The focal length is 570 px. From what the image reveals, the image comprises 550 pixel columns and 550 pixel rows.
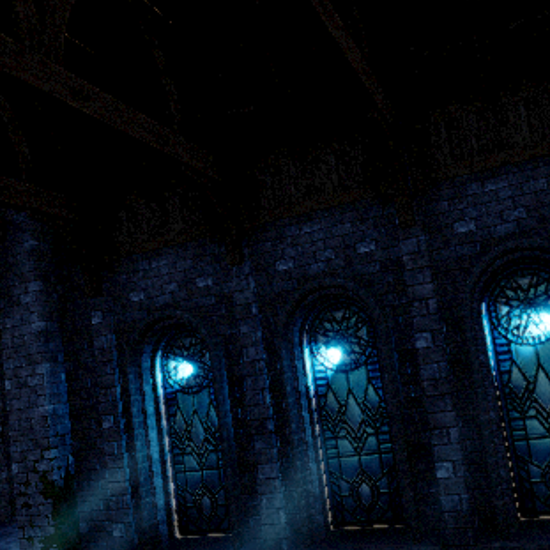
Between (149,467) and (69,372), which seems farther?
(69,372)

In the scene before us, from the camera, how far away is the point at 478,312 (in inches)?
317

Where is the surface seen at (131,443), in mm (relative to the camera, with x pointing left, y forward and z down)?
(2542, 10473, 3096)

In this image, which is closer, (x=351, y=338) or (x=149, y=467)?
(x=351, y=338)

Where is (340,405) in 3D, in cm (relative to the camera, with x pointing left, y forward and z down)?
(-112, 926, 222)

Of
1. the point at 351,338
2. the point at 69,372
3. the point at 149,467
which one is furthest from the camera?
the point at 69,372

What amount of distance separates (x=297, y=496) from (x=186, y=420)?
2.76 meters

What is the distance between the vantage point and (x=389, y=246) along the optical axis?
8.80 meters

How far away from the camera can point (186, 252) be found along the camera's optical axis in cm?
1040

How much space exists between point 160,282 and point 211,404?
7.87 ft

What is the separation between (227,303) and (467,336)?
13.6ft

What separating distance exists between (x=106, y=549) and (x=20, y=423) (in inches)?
111

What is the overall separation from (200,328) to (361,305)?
9.10ft

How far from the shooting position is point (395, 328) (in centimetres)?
862

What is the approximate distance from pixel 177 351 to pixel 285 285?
2.64 meters

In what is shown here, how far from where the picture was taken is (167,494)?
1039cm

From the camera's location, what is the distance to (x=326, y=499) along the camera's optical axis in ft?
29.9

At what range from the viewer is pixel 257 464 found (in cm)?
930

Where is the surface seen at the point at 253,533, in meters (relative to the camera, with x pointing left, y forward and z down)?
(0.32, 9.27, 4.32)

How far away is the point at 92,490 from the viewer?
10.7 m

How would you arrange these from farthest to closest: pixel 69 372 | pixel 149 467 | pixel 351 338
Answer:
1. pixel 69 372
2. pixel 149 467
3. pixel 351 338

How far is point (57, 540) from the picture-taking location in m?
10.3
